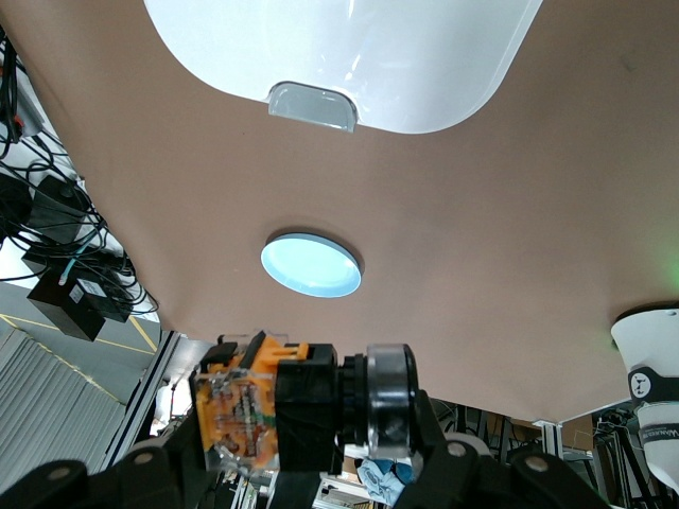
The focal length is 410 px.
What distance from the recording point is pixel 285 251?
2.419 feet

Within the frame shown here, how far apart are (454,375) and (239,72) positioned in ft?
3.168

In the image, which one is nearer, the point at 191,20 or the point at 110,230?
the point at 191,20

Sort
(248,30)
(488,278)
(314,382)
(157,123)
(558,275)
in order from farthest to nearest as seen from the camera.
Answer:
1. (488,278)
2. (558,275)
3. (157,123)
4. (248,30)
5. (314,382)

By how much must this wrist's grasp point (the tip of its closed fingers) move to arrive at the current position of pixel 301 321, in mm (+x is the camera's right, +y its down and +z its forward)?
(-85, 98, 825)

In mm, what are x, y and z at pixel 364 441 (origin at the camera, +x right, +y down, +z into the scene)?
(7, 56, 123)

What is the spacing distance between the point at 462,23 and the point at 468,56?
20mm

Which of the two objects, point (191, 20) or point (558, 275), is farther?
point (558, 275)

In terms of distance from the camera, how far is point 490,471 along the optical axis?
0.107 m

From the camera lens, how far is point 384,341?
982 millimetres

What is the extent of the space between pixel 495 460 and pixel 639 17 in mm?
398

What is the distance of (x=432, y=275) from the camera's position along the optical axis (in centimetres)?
71.2

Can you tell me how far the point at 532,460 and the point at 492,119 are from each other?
16.23 inches

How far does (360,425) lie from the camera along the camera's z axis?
12.3 cm

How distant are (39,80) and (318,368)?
625 millimetres

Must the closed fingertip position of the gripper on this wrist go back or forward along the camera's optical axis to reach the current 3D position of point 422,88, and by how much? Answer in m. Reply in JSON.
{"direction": "forward", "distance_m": 0.106}

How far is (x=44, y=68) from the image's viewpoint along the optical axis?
1.694 ft

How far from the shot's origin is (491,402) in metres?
1.168

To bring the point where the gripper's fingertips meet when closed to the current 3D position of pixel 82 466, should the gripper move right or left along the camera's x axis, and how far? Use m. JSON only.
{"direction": "left", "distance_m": 0.057}

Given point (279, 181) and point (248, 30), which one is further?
point (279, 181)

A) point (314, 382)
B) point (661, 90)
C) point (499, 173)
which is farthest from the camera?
point (499, 173)

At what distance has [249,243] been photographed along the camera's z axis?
751 mm

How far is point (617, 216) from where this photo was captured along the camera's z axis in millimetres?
516

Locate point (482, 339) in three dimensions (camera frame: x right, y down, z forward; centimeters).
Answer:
(29.8, 17.8, 87.1)

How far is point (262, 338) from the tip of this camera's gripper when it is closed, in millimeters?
42

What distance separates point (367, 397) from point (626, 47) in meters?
0.407

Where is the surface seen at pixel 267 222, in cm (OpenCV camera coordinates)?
(-12.4, -5.7, 68.7)
